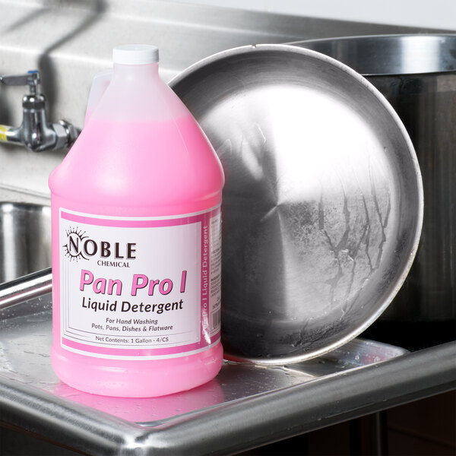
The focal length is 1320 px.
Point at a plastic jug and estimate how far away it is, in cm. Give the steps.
Location: (137, 239)
Edges: (134, 394), (137, 45)
Apparent size = sqrt((137 - 134)^2 + (394 - 45)^2) = 349 px
Real size ≈ 30.9 cm
Distance from the camera = focal length * real size / apparent size = 1320 * 30.9 / 349 = 116.9 cm
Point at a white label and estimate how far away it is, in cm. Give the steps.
Location: (140, 285)
Edges: (61, 289), (219, 280)
Apparent size = sqrt((219 - 61)^2 + (289 - 280)^2) = 158 px
Real size ≈ 14.0 cm
Distance from the camera = focal length * real size / apparent size = 1320 * 14.0 / 158 = 117.0 cm
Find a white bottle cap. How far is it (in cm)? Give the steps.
Location: (135, 54)
Edges: (112, 55), (157, 54)
Apparent size = sqrt((157 - 112)^2 + (55 - 54)^2) = 45 px
Real size ≈ 4.0 cm
Distance from the camera = focal length * real size / apparent size = 1320 * 4.0 / 45 = 117.3 cm
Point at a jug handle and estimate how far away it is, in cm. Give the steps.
Location: (97, 91)
Edges: (83, 124), (106, 70)
Apparent size = sqrt((106 - 83)^2 + (124 - 70)^2) = 59 px
Real size ≈ 5.5 cm
Distance from the camera = focal length * real size / apparent size = 1320 * 5.5 / 59 = 123.1 cm
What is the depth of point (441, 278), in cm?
138.1
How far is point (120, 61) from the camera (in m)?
1.172
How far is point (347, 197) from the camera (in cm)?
127.4
